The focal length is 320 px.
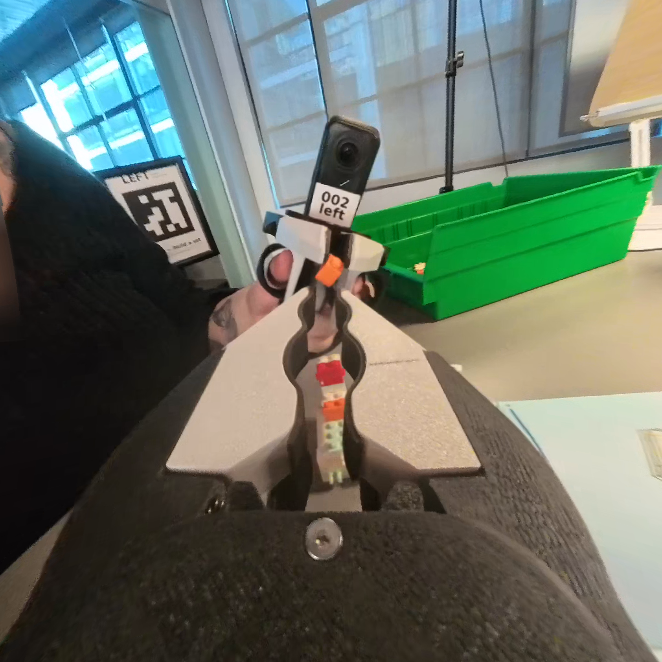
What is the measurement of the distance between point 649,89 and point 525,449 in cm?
63.5

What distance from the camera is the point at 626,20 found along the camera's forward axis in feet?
1.582

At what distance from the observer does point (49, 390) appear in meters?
0.224

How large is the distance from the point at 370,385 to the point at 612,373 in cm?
23.2

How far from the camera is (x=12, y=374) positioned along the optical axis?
20.9 centimetres

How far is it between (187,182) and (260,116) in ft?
8.400

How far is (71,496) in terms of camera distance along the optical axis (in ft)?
0.754

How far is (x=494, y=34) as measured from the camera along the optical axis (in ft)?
6.929

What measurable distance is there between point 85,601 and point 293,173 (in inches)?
136.10

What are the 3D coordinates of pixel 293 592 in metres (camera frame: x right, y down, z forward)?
(-0.005, 0.037, 0.046)

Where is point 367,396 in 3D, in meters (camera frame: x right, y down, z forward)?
(0.009, 0.016, 0.081)

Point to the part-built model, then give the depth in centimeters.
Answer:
(331, 403), 20.3 centimeters

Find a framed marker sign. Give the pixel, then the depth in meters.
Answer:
(161,211), 0.922 meters

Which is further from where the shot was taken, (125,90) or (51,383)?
(125,90)

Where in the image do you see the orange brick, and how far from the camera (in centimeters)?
[329, 272], 13.3 centimeters

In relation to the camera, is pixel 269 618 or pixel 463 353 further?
pixel 463 353

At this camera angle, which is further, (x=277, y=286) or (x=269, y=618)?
(x=277, y=286)

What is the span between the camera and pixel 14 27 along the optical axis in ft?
8.566

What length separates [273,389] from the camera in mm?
83

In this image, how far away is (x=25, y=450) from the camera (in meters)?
0.211

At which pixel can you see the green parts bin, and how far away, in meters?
(500, 235), 0.310 meters
